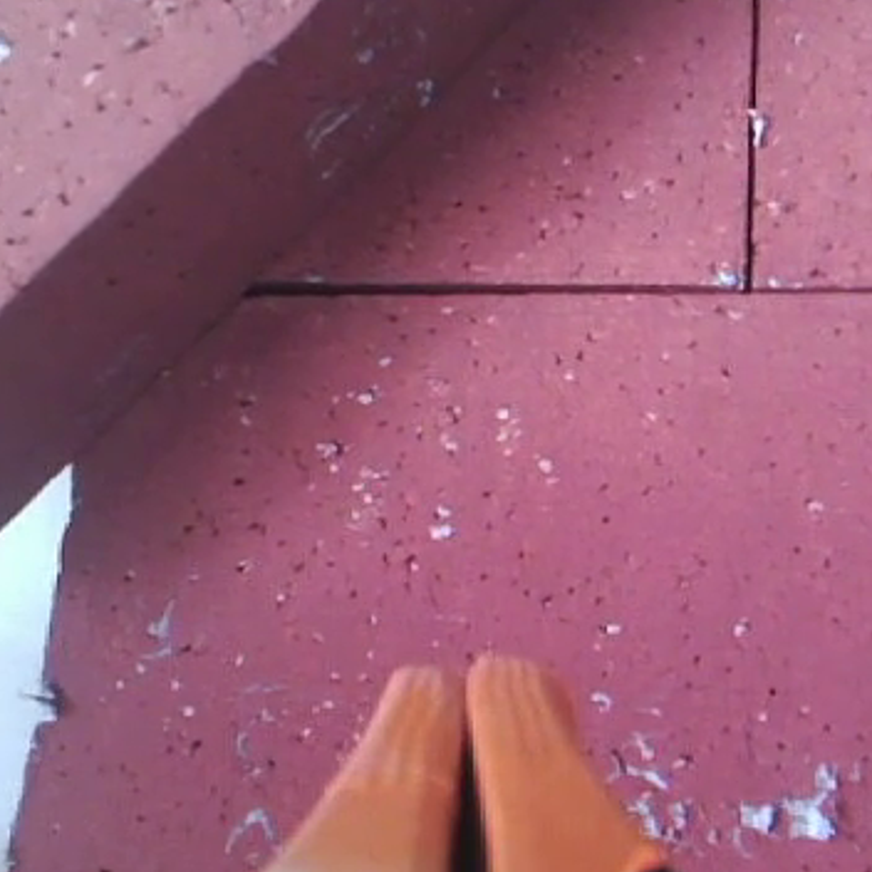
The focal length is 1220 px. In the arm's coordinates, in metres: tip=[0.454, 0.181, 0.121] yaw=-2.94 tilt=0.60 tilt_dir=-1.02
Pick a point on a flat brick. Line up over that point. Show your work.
Flat brick: pixel (729, 533)
Going straight down, the gripper lands at: (586, 728)
Error right in the image: about 0.024 m
Error up in the image: about 0.034 m
Image right, in the arm's axes = (cos(yaw), sin(yaw)) = (cos(-2.94), sin(-2.94)) = (-0.980, -0.200)
Image up, in the arm's axes = (-sin(yaw), cos(yaw)) = (0.200, -0.980)
Move = error right * image right + error up * image up = 0.024 * (-0.980, -0.200) + 0.034 * (0.200, -0.980) = (-0.017, -0.038) m
New position = tip + move = (0.454, 0.181) + (-0.017, -0.038) = (0.437, 0.143) m
Distance to move = sqrt((-0.017)^2 + (-0.038)^2) = 0.042 m
Already lined up (within 0.02 m)? 0.042 >= 0.02, so no
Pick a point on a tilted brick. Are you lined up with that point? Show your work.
Tilted brick: pixel (13, 112)
Going straight down, the gripper lands at: (586, 728)
Error right in the image: about -0.092 m
Error up in the image: about 0.099 m
Image right, in the arm's axes = (cos(yaw), sin(yaw)) = (cos(-2.94), sin(-2.94)) = (-0.980, -0.200)
Image up, in the arm's axes = (-sin(yaw), cos(yaw)) = (0.200, -0.980)
Move = error right * image right + error up * image up = -0.092 * (-0.980, -0.200) + 0.099 * (0.200, -0.980) = (0.110, -0.079) m
New position = tip + move = (0.454, 0.181) + (0.110, -0.079) = (0.564, 0.102) m
Distance to move = sqrt(0.110^2 + (-0.079)^2) = 0.135 m
Lined up (within 0.02 m)? 0.135 >= 0.02, so no
